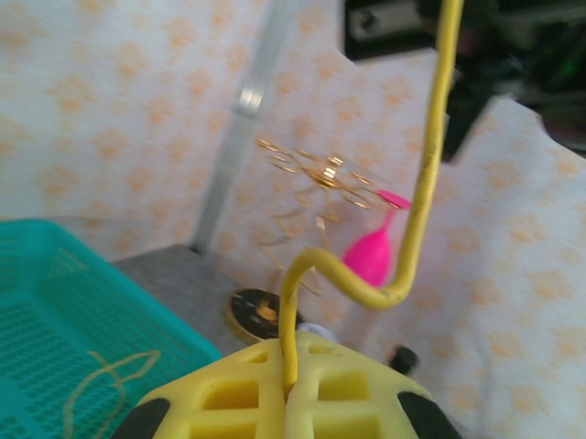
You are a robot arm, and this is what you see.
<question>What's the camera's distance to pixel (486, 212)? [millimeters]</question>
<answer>About 586mm from the camera.</answer>
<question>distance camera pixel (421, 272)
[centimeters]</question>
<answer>Close to 64cm.</answer>
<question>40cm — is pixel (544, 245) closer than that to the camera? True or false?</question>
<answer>False.</answer>
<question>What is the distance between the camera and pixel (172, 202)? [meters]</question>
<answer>It's 0.73m away.</answer>
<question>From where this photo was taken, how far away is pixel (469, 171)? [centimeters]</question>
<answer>It's 59cm away.</answer>
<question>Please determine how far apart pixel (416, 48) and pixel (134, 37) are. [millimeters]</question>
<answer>It comes to 490mm.</answer>
